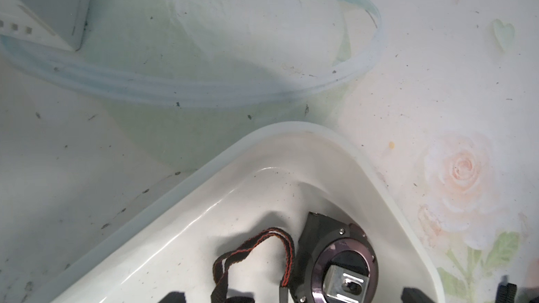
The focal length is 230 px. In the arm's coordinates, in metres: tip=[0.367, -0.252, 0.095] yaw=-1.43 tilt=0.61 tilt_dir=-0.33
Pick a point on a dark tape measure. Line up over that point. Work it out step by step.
Dark tape measure: pixel (334, 270)
Where the gripper would land: (261, 244)
Gap right in the image ≈ 0.043 m
Gap up in the image ≈ -0.011 m
Image right, in the arm's axes = (cos(yaw), sin(yaw)) = (cos(-1.43), sin(-1.43)) = (0.140, -0.990)
Image up, in the arm's axes = (-sin(yaw), cos(yaw)) = (0.990, 0.140)
Move = gap right * image right + gap up * image up = 0.043 * (0.140, -0.990) + (-0.011) * (0.990, 0.140) = (-0.005, -0.044) m
New position = tip + move = (0.367, -0.252) + (-0.005, -0.044) = (0.362, -0.296) m
Length of the move = sqrt((-0.005)^2 + (-0.044)^2) = 0.044 m
Lined up before moving (within 0.02 m)? 0.044 >= 0.02, so no
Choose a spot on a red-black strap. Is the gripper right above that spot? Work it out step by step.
Red-black strap: pixel (289, 252)
Where the gripper would land: (261, 244)
Gap right in the image ≈ 0.018 m
Gap up in the image ≈ -0.003 m
Image right, in the arm's axes = (cos(yaw), sin(yaw)) = (cos(-1.43), sin(-1.43)) = (0.140, -0.990)
Image up, in the arm's axes = (-sin(yaw), cos(yaw)) = (0.990, 0.140)
Move = gap right * image right + gap up * image up = 0.018 * (0.140, -0.990) + (-0.003) * (0.990, 0.140) = (0.000, -0.018) m
New position = tip + move = (0.367, -0.252) + (0.000, -0.018) = (0.367, -0.270) m
Length of the move = sqrt(0.000^2 + (-0.018)^2) = 0.018 m
Lined up (within 0.02 m)? 0.018 < 0.02, so yes
